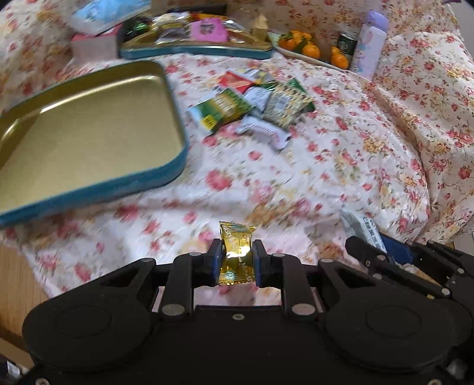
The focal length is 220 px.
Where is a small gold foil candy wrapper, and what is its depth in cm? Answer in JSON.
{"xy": [237, 264], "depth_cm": 13.8}
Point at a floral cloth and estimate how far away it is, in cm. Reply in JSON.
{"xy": [384, 149], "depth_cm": 30.8}
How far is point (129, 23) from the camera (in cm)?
29.6
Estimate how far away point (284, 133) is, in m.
0.27
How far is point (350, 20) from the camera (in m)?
0.37
